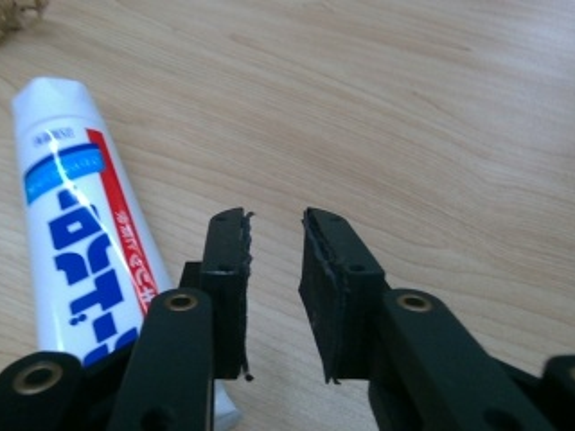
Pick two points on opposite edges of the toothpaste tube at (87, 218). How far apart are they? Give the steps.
True span ≈ 4.1 cm
Edge pixels: (27, 225), (141, 212)
Apparent span = sqrt((141 - 27)^2 + (225 - 212)^2) = 115 px
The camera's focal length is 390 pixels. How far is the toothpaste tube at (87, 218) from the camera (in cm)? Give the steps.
Distance from the camera = focal length * true span / apparent span = 390 * 4.1 / 115 = 13.9 cm
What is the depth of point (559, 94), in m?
0.23
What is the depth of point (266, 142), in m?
0.20
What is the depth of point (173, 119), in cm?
21.0
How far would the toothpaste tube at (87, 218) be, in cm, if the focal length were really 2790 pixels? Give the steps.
Distance from the camera = focal length * true span / apparent span = 2790 * 4.1 / 115 = 99.5 cm
